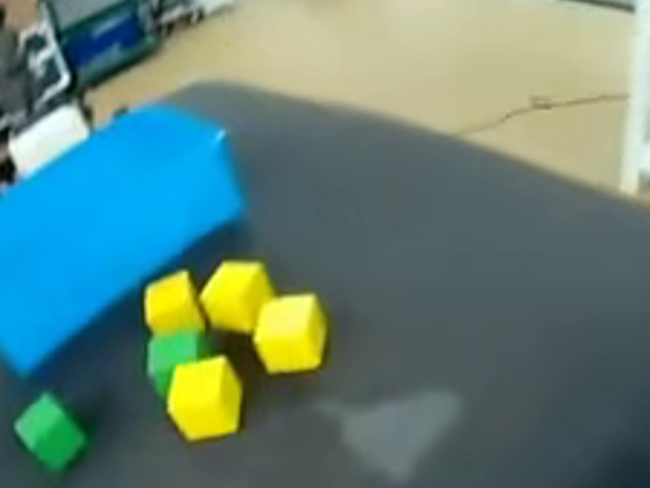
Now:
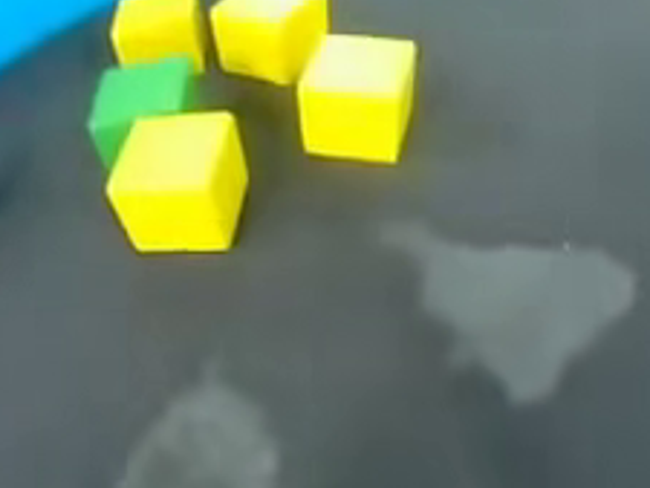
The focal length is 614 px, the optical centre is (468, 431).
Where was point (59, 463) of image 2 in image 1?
out of view
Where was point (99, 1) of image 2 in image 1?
[128, 283]
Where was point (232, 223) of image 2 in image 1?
[237, 416]
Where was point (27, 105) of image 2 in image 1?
[99, 359]
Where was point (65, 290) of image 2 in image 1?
[151, 465]
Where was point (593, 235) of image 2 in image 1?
[433, 381]
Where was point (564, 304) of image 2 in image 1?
[417, 424]
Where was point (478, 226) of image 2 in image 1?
[367, 393]
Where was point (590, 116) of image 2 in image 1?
[431, 307]
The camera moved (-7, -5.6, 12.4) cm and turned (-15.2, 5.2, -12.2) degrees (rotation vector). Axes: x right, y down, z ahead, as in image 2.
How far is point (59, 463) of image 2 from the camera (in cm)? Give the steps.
Same point in image 1: out of view, so can't triangulate
Depth by eye ≈ 13.7 cm
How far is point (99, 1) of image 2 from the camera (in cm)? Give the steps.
Same point in image 1: (128, 283)
Lens distortion: too large to triangulate
Depth by eye ≈ 18.9 cm
